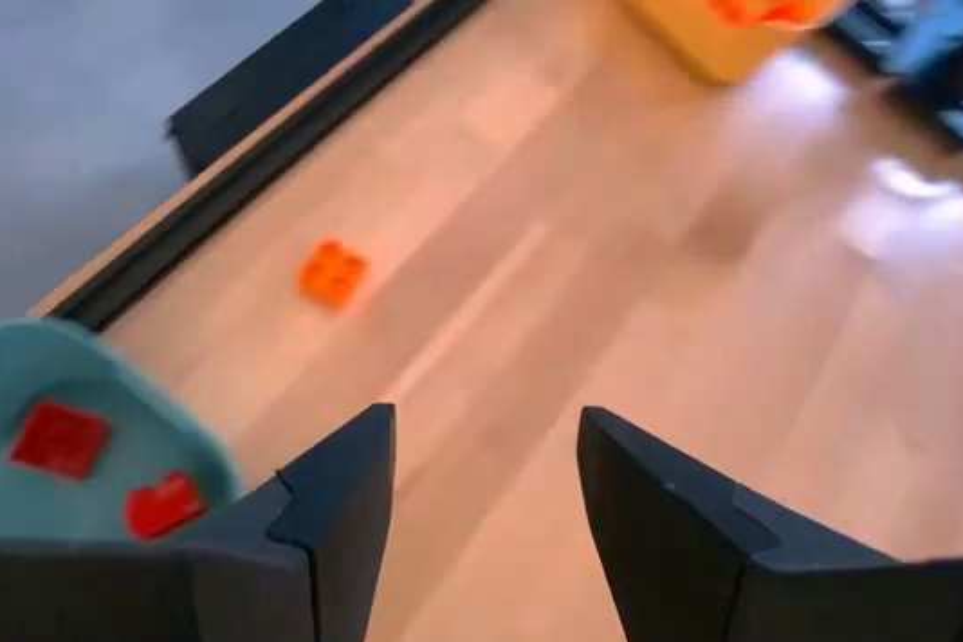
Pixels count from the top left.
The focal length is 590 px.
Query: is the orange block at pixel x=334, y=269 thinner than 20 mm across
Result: no
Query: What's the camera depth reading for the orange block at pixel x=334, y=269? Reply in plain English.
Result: Maybe 363 mm.
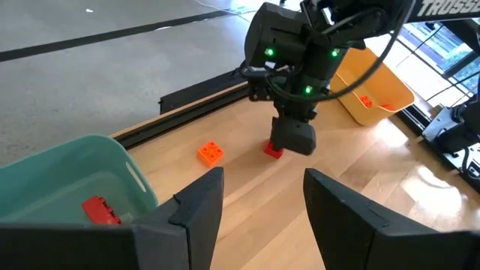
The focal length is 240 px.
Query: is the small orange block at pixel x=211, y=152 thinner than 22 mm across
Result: no
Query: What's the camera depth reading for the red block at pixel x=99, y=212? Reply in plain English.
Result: Maybe 297 mm.
